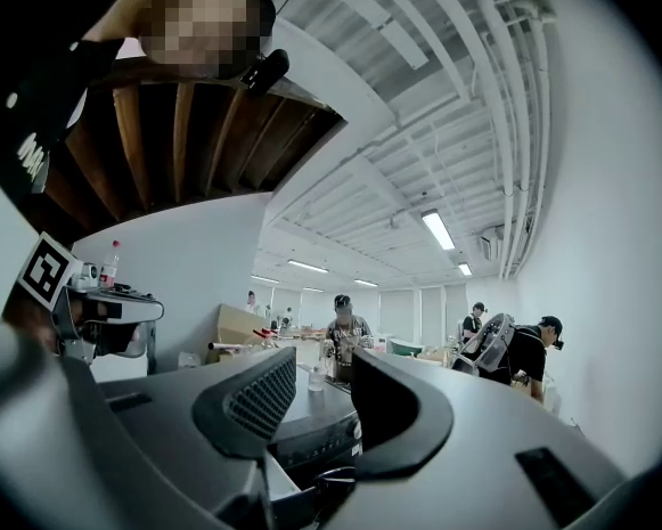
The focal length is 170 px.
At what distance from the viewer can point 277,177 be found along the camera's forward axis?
1.77 metres

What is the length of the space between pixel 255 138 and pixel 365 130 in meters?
0.77

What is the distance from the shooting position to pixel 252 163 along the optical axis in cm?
137.2

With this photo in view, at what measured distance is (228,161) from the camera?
1162mm

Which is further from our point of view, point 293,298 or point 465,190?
point 293,298

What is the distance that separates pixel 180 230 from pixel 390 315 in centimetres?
546.0

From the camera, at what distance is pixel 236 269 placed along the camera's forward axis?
5.309 ft

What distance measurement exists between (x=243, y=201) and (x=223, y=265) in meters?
0.74

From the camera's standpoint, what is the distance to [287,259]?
175.41 inches

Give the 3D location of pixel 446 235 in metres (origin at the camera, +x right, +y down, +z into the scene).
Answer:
(1.556, -0.402, 2.073)

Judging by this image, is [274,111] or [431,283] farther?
[431,283]

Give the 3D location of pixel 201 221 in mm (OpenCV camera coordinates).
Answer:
(-1253, -425, 1388)

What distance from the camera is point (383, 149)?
1.42m

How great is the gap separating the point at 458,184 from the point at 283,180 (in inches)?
78.53

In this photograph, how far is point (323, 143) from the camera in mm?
1205

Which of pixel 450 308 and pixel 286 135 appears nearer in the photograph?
pixel 286 135

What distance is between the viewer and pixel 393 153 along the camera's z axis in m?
1.44

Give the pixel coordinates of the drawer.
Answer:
(277, 478)

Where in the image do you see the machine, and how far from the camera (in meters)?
(316, 418), 0.402 meters
